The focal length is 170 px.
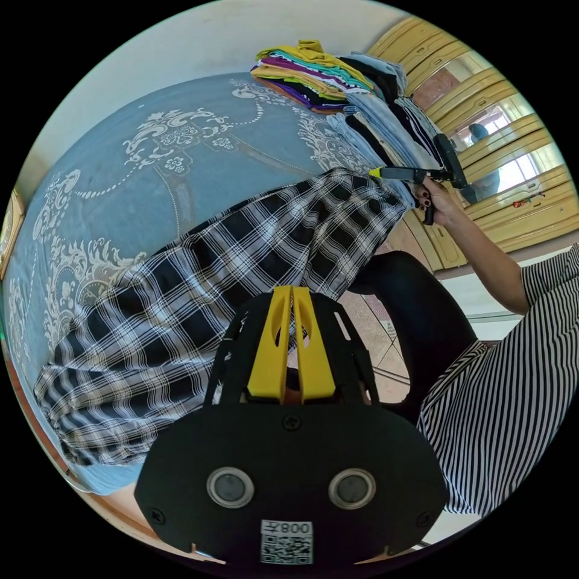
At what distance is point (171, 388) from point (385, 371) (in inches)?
50.90

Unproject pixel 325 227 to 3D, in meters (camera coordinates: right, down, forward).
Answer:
(0.060, -0.124, 0.294)

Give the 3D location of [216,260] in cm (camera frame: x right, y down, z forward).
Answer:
(-11.2, -5.1, 23.3)

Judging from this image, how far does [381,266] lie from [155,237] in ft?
1.656

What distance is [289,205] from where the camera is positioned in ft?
0.907

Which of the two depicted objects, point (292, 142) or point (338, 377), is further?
point (292, 142)

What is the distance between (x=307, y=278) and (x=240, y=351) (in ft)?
0.677

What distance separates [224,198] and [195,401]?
0.333 m

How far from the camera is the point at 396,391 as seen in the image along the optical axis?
1.096 m

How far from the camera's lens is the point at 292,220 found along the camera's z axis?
27.5 centimetres

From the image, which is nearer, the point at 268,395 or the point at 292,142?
the point at 268,395

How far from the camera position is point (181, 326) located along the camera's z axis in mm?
203

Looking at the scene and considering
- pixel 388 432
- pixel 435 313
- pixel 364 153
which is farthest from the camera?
pixel 364 153

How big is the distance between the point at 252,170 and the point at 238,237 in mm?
166

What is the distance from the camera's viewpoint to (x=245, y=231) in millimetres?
250

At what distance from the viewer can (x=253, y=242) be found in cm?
25.2

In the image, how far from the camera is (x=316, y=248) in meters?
0.281

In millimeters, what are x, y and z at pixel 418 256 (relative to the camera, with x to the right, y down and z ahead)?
(1195, -359, 1322)

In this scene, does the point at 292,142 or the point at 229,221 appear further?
the point at 292,142

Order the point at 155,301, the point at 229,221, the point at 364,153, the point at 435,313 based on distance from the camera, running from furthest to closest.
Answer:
the point at 364,153, the point at 435,313, the point at 229,221, the point at 155,301

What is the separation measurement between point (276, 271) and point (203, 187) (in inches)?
8.39

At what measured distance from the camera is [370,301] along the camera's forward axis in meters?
1.046

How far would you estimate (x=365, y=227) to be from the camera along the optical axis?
1.081ft
